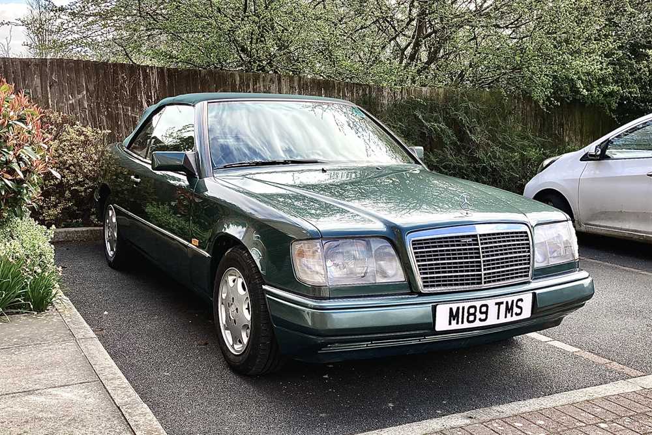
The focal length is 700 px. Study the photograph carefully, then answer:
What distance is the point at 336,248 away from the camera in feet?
11.2

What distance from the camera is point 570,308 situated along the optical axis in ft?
12.8

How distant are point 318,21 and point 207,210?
6.72 metres

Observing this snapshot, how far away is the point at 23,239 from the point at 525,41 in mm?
9560

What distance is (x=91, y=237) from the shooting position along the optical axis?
26.6 ft

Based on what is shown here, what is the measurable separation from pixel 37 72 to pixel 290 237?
674 cm

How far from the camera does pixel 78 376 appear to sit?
139 inches

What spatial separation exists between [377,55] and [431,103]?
4.57ft

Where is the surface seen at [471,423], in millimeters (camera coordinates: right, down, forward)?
(705, 1001, 3402)

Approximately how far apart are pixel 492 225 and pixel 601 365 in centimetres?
136

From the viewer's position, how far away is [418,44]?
12.6 metres

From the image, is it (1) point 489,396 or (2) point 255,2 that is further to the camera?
(2) point 255,2

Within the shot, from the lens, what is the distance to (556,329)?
506cm

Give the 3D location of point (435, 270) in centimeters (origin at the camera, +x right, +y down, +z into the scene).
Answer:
(54, 27, 348)

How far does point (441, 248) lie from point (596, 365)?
1.55 m

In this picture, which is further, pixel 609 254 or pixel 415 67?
pixel 415 67

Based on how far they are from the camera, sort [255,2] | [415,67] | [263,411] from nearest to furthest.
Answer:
1. [263,411]
2. [255,2]
3. [415,67]

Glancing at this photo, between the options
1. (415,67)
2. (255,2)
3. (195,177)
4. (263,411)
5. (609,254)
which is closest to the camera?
(263,411)

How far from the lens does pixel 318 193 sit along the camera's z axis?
13.1ft

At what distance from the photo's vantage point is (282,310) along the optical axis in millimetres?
3445

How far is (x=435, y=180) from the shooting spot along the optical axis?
182 inches

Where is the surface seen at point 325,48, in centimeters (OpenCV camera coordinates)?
(-1, -266, 1104)
